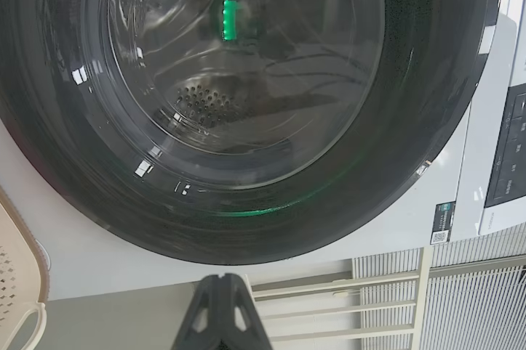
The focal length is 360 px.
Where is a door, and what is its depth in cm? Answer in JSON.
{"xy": [409, 155], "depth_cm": 36.4}
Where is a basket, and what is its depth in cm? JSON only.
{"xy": [24, 263], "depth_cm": 49.3}
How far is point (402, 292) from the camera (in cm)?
169.2
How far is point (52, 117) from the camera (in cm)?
36.9
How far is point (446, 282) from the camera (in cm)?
169.7
